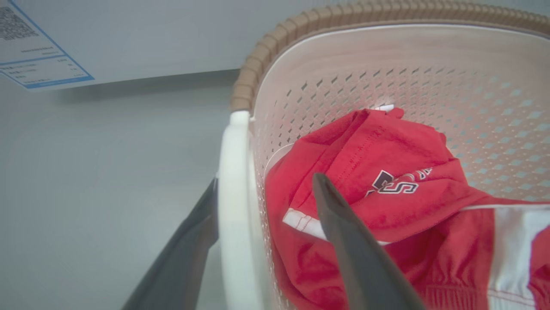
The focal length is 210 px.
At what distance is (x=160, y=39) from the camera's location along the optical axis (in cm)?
17.8

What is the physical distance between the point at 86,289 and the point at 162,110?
0.20 metres

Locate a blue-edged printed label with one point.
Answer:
(34, 56)

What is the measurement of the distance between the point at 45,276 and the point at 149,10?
0.868 ft

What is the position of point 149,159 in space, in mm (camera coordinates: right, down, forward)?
(-140, -7, 235)

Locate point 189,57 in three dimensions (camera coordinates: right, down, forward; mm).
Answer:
(-85, -108, 207)

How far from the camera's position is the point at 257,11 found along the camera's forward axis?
0.17m

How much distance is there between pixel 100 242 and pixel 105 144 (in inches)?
4.17

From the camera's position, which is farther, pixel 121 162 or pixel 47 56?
pixel 121 162

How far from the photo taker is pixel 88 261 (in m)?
0.20

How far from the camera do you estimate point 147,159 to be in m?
0.23

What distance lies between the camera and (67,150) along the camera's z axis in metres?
0.22

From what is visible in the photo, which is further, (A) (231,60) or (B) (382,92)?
(A) (231,60)

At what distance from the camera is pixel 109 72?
0.676ft

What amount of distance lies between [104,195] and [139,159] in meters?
0.05

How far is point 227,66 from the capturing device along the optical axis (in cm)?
23.0

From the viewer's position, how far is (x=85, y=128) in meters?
0.23
